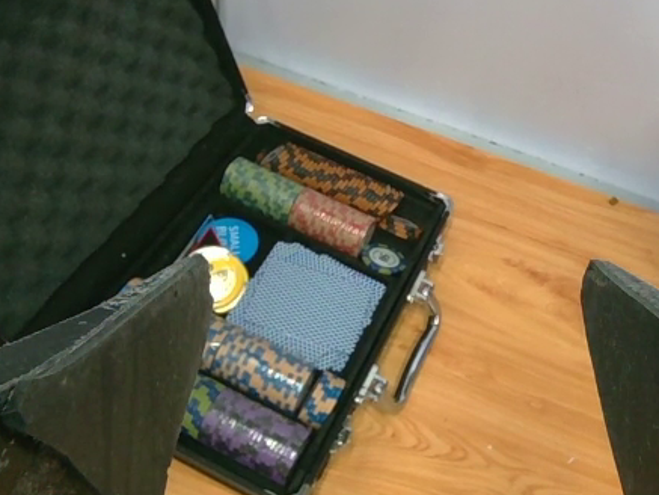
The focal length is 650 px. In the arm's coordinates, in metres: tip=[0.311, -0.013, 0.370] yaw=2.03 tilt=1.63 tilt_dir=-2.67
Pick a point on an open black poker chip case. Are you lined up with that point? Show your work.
Open black poker chip case: at (21, 100)
Going straight down, the gripper lands: below the picture
Error right in the picture ≈ -0.219 m
Error up in the picture ≈ 0.245 m
Picture right, in the arm's axes = (cos(yaw), sin(yaw)) = (cos(2.03), sin(2.03)) = (-0.443, 0.896)
Picture up, in the arm's axes = (-sin(yaw), cos(yaw)) = (-0.896, -0.443)
Move = error right · picture right + error up · picture up = -0.219 · (-0.443, 0.896) + 0.245 · (-0.896, -0.443) = (-0.123, -0.305) m
Goal = tip + move = (0.311, -0.013) + (-0.123, -0.305) = (0.188, -0.318) m
Length of the move = √((-0.123)² + (-0.305)²) = 0.329 m
Lined up (within 0.02 m)? 0.329 ≥ 0.02, so no
